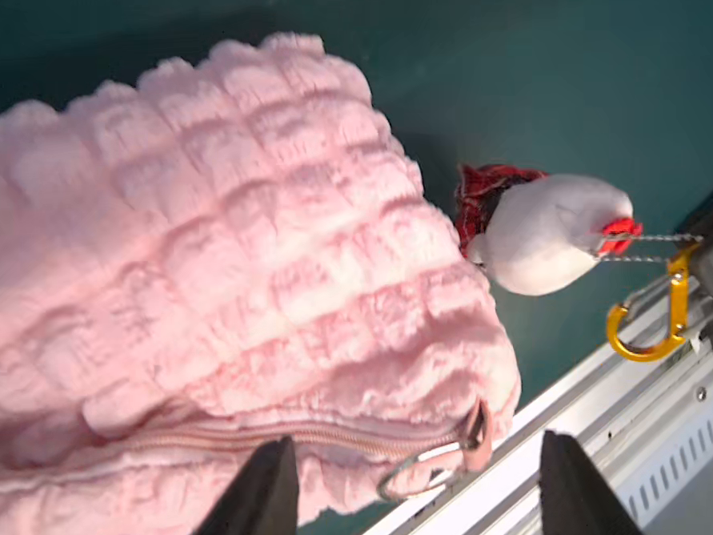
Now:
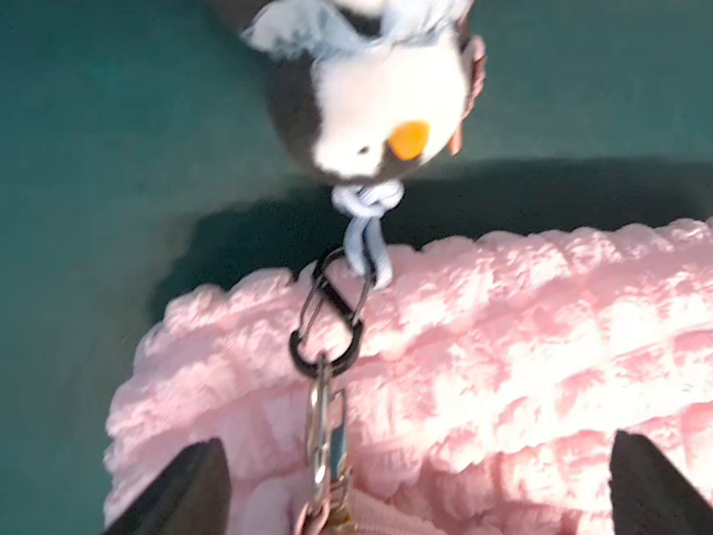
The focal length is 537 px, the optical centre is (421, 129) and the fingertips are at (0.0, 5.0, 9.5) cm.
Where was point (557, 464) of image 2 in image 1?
[25, 358]
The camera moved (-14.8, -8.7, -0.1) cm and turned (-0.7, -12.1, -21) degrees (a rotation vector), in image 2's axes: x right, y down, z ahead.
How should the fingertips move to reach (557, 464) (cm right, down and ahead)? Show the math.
Same point in image 1: (25, 358)
Lens distortion: small
Without the rotation = (25, 358) rotated by (0.7, 12.1, 21) degrees = (133, 204)
Shift in x = 133 − 557 = -424 px
Pixels from centre = 133 − 421 = -288 px
Depth = (focal length × move right − pixels from centre × move ahead) ÷ shift = (537 × (-14.8) − (-288) × (-0.1)) ÷ (-424) = (-7947.6 − 28.8) ÷ (-424) = -7976.4 ÷ (-424) = 18.8 cm
Right of the camera ≈ 4.8 cm
Down from the camera ≈ 10.9 cm
From the fingertips = (right, down, depth) − fingertips = (4.8, 10.9, 18.8) − (0.0, 5.0, 9.5) = (4.8, 5.9, 9.3) cm
Would closing now pinch that exact spot? no
